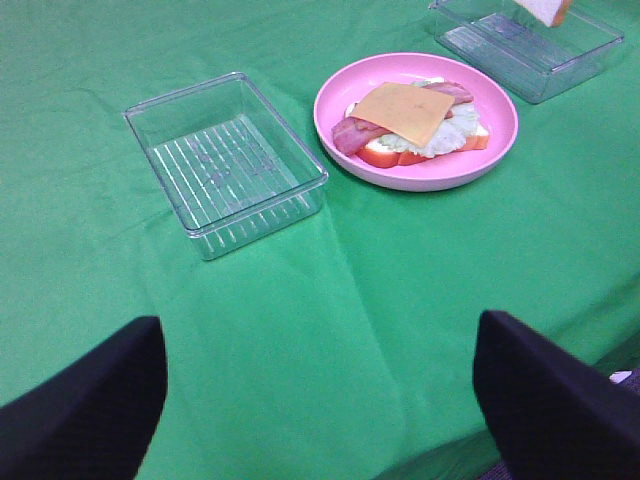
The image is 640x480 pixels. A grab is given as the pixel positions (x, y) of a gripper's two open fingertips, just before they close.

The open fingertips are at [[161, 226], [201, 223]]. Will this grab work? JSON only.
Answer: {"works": false, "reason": "off_balance"}

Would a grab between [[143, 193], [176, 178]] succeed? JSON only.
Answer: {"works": true}

